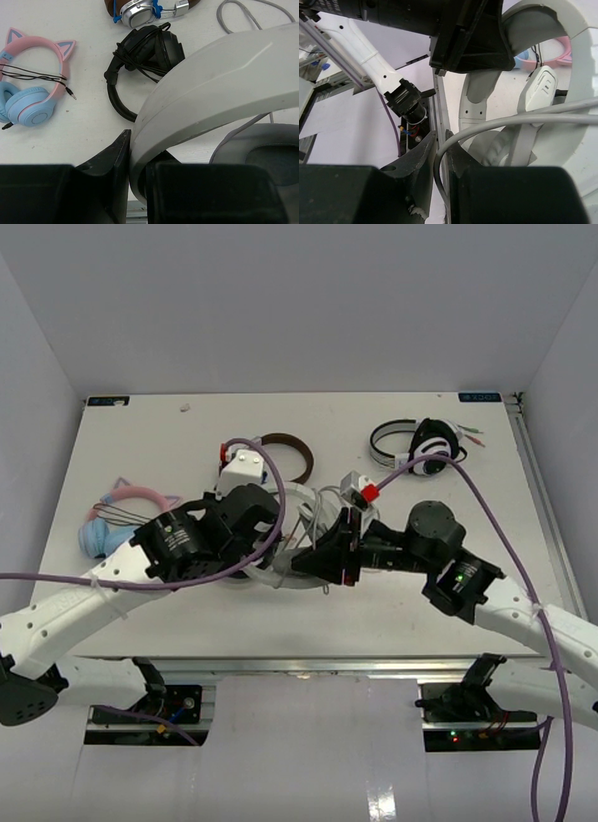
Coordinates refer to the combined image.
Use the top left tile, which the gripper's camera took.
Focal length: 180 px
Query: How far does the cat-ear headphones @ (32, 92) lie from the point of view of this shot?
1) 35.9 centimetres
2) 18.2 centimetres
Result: 1
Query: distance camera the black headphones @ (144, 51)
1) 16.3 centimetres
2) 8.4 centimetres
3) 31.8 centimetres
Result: 3
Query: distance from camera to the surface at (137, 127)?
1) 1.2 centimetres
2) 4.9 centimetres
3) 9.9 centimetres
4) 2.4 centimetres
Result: 3
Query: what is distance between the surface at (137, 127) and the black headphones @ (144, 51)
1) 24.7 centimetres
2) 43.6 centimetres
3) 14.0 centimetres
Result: 1
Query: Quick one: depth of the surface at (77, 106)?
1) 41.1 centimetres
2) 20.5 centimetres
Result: 1
